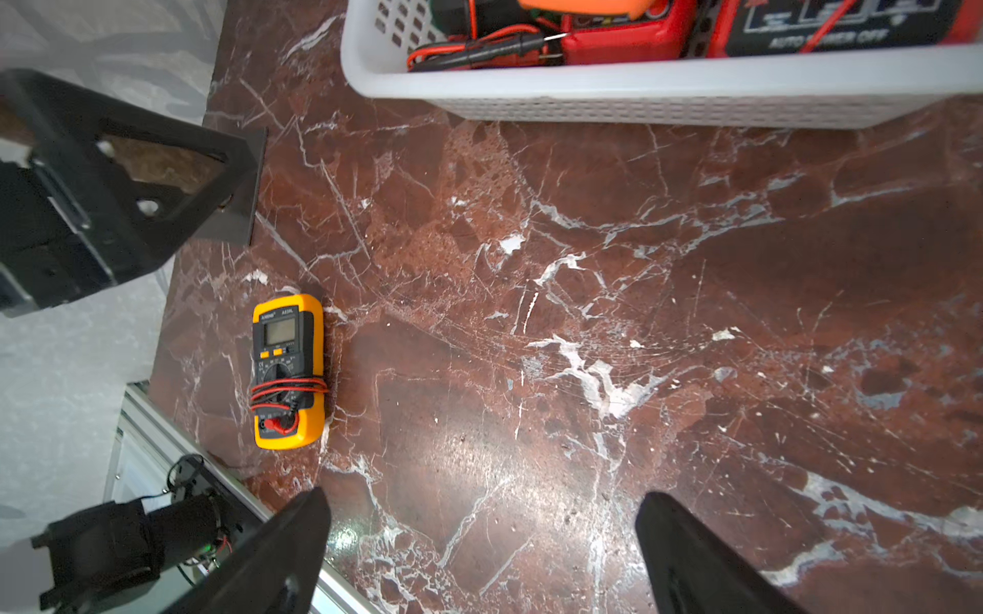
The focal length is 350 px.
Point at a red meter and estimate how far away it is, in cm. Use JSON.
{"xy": [602, 39], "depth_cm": 20.8}
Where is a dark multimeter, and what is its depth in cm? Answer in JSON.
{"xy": [288, 391], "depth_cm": 33.9}
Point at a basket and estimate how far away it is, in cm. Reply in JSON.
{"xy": [841, 88], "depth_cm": 12.1}
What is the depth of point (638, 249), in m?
0.24
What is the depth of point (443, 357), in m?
0.31
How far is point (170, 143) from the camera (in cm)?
15.3
